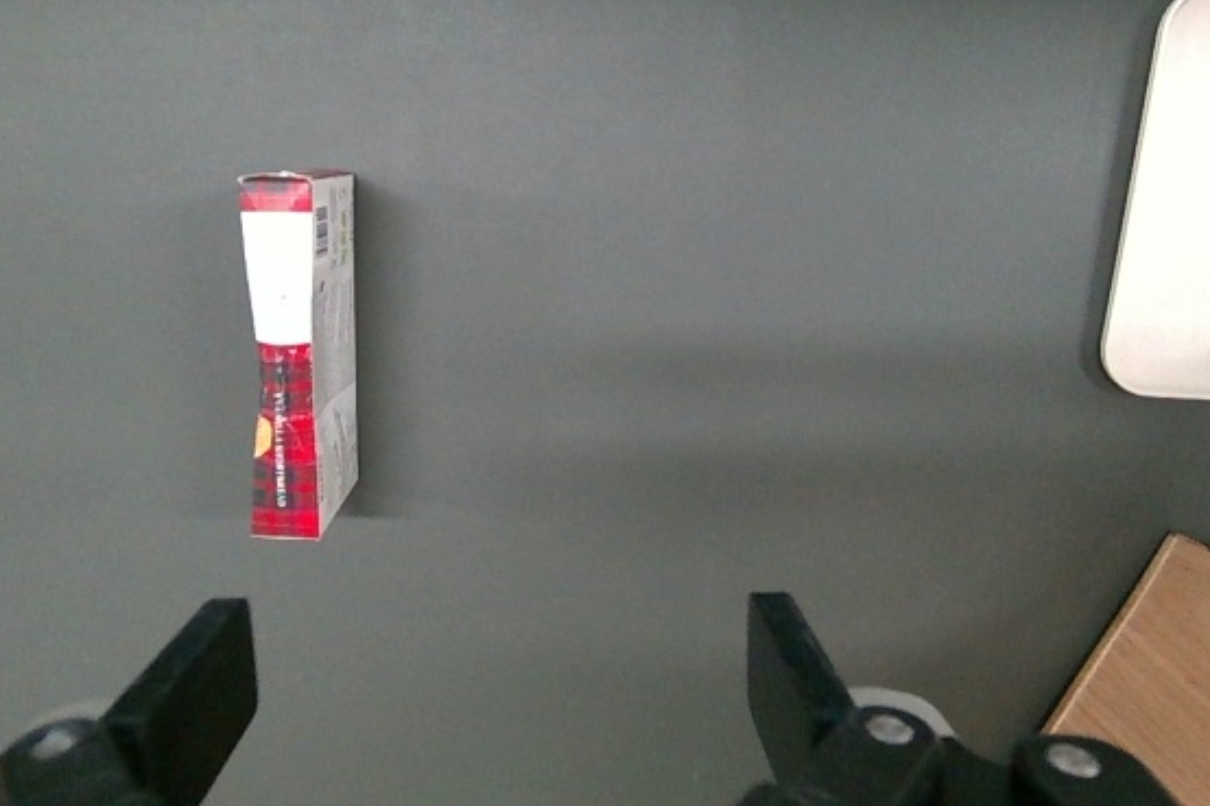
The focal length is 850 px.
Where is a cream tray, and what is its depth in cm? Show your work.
Pixel: (1187, 212)
Edge pixels: (1173, 1), (1173, 398)
Size in the image = 398 - 1 = 397 px
Actual size ~ 24.9 cm
Distance = focal length * actual size / size in the image = 850 * 24.9 / 397 = 53.3 cm
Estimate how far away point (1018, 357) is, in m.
0.552
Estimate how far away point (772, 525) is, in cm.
57.3
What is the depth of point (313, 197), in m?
0.454
